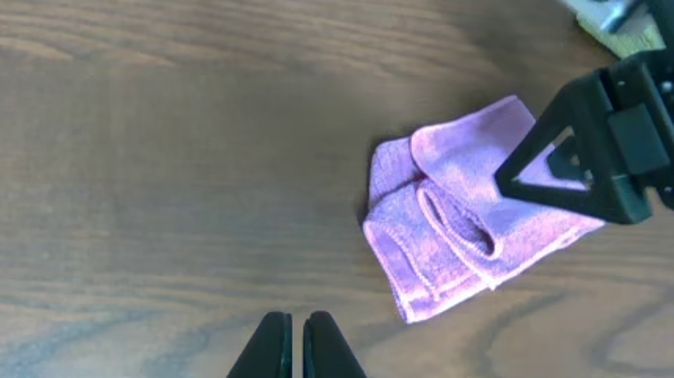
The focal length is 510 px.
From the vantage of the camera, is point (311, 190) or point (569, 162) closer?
point (569, 162)

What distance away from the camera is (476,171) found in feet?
1.241

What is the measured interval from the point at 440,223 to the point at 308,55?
6.59 inches

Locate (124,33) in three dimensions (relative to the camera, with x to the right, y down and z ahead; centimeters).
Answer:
(-16.1, -11.8, 36.9)

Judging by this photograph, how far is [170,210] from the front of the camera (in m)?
0.339

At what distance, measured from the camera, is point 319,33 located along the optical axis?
1.365ft

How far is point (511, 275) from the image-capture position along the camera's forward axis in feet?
1.207

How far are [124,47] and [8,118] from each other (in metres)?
0.095

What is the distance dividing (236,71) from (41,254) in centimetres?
18.7

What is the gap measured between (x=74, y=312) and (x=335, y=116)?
0.743 feet

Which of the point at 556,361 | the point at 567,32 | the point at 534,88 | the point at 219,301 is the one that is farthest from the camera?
the point at 567,32

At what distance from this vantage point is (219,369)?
31.9 centimetres

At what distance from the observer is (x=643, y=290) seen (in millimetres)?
423

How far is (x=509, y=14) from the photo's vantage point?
48.0 cm

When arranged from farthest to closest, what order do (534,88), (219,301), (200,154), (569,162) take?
(534,88) > (200,154) > (219,301) > (569,162)

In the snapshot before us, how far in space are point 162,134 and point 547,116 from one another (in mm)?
247

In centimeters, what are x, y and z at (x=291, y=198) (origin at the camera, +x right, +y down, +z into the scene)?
(-3.3, 0.6, 36.5)

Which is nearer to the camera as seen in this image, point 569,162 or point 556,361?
point 569,162

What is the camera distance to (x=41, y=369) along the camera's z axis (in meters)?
0.291

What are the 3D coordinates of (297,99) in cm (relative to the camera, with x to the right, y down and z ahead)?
(-3.1, -7.0, 39.1)

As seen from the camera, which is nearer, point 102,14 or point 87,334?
point 87,334

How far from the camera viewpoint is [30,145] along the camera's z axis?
0.326 metres

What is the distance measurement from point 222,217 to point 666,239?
0.364 metres
